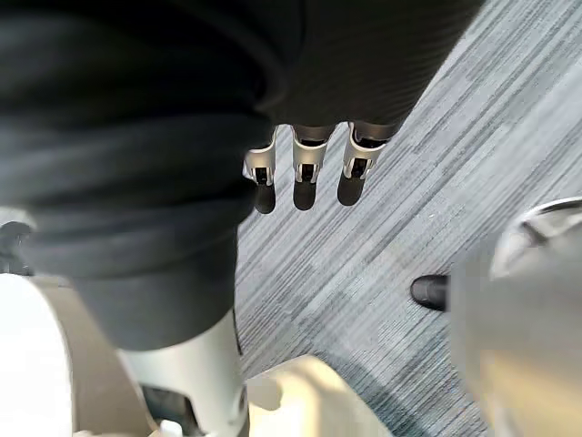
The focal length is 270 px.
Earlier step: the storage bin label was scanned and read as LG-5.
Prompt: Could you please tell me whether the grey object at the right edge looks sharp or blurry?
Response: It looks blurry.

Prompt: Depth of the spot at pixel (563, 325) from the viewer in inches?
Response: 6.7 in

Prompt: The spot at pixel (433, 273) — depth in inches?
Response: 20.4 in

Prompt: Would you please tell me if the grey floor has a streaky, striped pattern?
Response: Yes, the grey floor has a streaky, striped pattern.

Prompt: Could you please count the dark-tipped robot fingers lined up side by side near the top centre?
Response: Three fingers.

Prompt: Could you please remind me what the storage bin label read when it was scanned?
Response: LG-5

Prompt: For this image, is the camera closer to the spot at pixel (240, 339) or not, when compared with the spot at pixel (53, 106)? (Y/N)
Response: N

Prompt: What is the distance between the camera and the carpet at (436, 137) in inches?
Response: 21.8 in

